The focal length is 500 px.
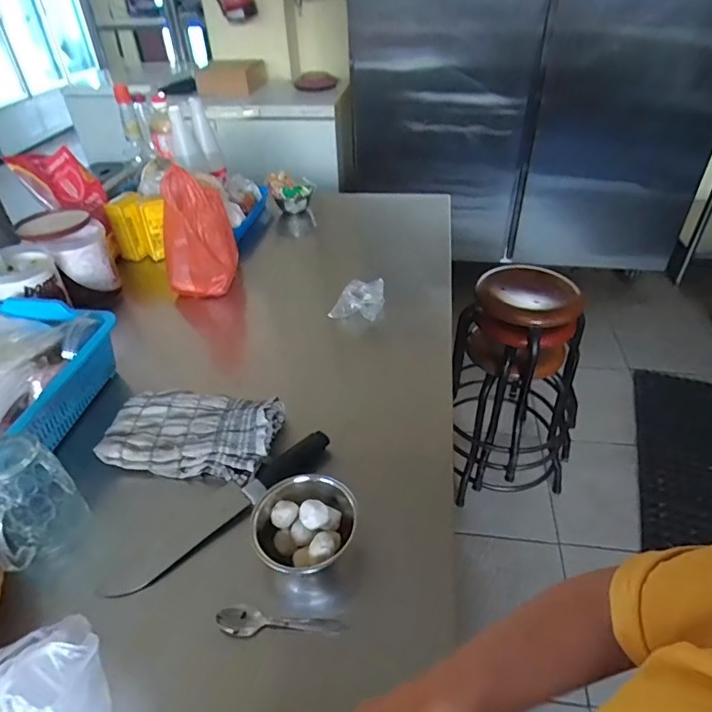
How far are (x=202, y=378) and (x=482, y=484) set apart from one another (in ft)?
2.75

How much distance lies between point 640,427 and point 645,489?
0.820ft

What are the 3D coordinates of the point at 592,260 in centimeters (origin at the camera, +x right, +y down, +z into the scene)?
(105.0, -42.5, 221.4)

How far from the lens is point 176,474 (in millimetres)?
624

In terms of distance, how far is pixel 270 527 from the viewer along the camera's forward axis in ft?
1.74

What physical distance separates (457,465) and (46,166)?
125.8 centimetres

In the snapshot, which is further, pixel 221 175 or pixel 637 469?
pixel 637 469

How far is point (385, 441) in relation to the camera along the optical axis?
1778 millimetres

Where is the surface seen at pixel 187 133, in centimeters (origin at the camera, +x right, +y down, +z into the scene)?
(-38.1, -50.2, 112.8)

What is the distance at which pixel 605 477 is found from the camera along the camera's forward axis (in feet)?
5.11

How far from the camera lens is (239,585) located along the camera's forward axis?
53.7 centimetres

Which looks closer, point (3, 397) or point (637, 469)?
point (3, 397)

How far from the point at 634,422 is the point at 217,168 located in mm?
1547

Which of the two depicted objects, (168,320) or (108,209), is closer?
(108,209)

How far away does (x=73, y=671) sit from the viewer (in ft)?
1.31

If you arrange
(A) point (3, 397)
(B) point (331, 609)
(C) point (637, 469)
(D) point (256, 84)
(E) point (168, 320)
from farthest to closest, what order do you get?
(D) point (256, 84) > (C) point (637, 469) > (E) point (168, 320) > (A) point (3, 397) > (B) point (331, 609)

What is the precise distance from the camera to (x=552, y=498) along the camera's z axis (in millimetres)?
1473

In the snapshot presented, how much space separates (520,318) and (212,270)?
697 mm

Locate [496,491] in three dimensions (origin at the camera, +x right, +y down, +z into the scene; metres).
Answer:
(0.412, 0.397, 1.462)

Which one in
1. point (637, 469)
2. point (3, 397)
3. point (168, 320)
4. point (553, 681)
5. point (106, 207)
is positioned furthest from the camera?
point (637, 469)

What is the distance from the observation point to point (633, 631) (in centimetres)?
29.8

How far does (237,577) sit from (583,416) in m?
1.48

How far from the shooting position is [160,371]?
1.20 m
